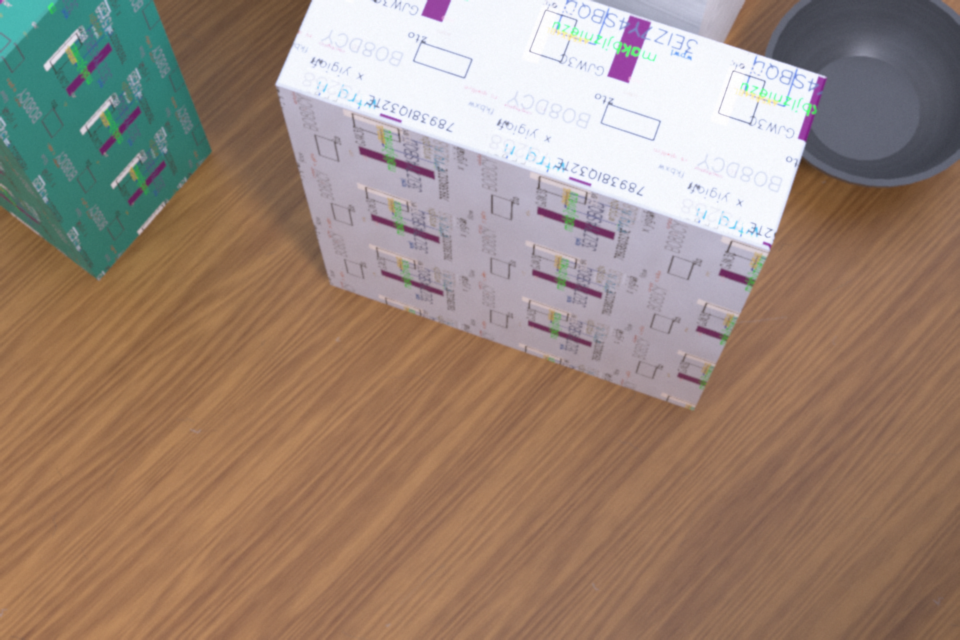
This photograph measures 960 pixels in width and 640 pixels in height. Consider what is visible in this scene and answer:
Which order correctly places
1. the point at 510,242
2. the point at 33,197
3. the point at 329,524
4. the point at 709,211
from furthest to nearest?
the point at 329,524 > the point at 33,197 > the point at 510,242 > the point at 709,211

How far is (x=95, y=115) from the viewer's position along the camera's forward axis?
0.619m

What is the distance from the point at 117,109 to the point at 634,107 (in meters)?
0.212

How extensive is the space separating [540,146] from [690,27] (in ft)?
0.416

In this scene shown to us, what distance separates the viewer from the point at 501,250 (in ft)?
1.959

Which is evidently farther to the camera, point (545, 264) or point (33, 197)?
point (33, 197)

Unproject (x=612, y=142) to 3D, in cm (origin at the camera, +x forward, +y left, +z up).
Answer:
(52.1, -4.1, 5.4)

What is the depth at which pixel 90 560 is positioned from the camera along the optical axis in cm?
68.1

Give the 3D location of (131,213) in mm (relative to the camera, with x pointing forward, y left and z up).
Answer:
(701, 144, 44)

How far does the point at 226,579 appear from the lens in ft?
2.227

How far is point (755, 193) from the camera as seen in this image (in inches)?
20.29

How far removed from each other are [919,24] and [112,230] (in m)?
0.352

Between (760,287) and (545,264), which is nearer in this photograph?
(545,264)

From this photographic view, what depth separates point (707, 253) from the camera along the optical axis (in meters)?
0.531

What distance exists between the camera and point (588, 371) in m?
0.699

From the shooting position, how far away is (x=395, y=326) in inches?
27.95

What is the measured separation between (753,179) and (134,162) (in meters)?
0.270
